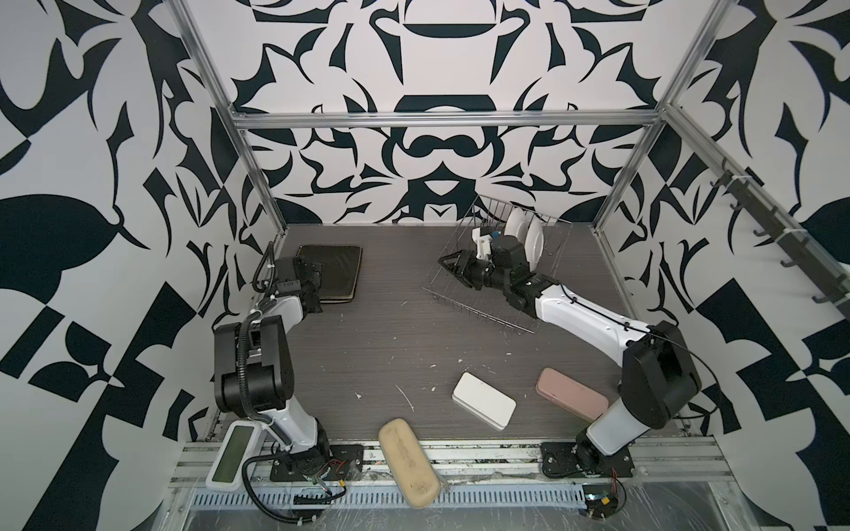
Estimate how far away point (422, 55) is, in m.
0.845
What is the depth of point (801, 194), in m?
0.609
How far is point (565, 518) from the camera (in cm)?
69.2
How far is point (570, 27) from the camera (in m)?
0.802
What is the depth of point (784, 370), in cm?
62.5
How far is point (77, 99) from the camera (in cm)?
54.6
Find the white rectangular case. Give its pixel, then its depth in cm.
(489, 405), 79.2 cm
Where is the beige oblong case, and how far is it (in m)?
(415, 472), 0.707 m
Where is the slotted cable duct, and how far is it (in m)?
(564, 493), 0.719 m
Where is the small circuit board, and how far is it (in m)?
(601, 500), 0.713 m
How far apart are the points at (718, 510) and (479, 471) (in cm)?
50.0
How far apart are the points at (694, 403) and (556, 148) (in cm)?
79.4
